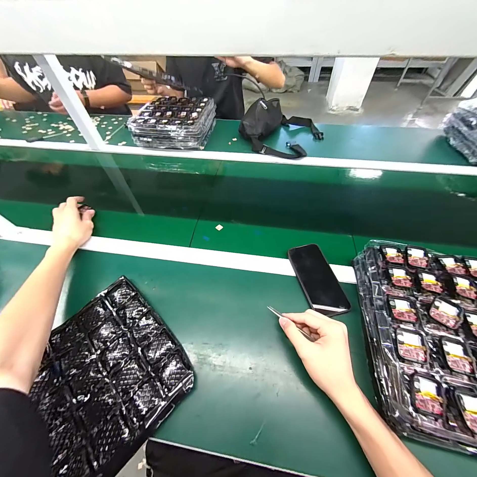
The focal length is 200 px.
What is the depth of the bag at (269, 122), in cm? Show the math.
Edge pixels: (243, 115), (306, 155)
Physical span parallel to the image plane: about 29.5 cm
Span in pixels = sqrt((306 - 243)^2 + (155 - 115)^2) = 75 px
Distance from the camera = focal length * physical span / span in pixels = 200 * 29.5 / 75 = 78.7 cm
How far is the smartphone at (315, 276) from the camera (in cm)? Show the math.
Edge pixels: (299, 246), (335, 315)
Physical span parallel to the image plane: about 16.7 cm
Span in pixels = sqrt((335 - 299)^2 + (315 - 246)^2) = 78 px
Distance from the camera = focal length * physical span / span in pixels = 200 * 16.7 / 78 = 42.8 cm
